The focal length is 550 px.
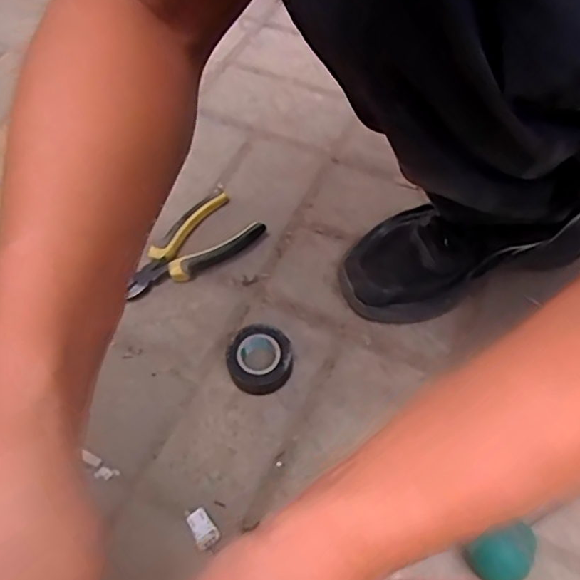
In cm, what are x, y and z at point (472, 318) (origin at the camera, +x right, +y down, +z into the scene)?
(17.5, 2.7, 52.6)

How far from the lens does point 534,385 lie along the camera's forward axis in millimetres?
215

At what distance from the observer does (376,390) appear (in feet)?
1.640

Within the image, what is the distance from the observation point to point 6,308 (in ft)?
0.707

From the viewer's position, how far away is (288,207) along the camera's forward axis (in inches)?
23.77

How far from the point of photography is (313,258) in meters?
0.574

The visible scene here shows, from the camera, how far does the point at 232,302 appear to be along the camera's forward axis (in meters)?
0.550

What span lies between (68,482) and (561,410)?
179 mm

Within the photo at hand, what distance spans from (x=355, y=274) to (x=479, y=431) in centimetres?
30.1

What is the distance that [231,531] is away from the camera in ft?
1.463

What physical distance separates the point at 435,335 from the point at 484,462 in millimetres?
318

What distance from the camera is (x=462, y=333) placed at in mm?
517

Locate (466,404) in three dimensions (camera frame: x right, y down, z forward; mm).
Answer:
(71, 46, 224)

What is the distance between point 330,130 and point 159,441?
394mm

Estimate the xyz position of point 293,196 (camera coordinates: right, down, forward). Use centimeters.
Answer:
(0.5, -10.5, 61.2)

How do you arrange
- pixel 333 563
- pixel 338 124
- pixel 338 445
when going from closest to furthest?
pixel 333 563, pixel 338 445, pixel 338 124

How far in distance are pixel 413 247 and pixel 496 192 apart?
0.504 feet

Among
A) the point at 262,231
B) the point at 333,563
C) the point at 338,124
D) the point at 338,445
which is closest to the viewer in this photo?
the point at 333,563

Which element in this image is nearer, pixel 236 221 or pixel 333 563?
pixel 333 563

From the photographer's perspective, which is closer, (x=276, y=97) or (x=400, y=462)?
(x=400, y=462)

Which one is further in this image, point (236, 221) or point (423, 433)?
point (236, 221)

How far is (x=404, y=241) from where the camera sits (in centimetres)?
51.7

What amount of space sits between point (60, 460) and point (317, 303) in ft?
1.188
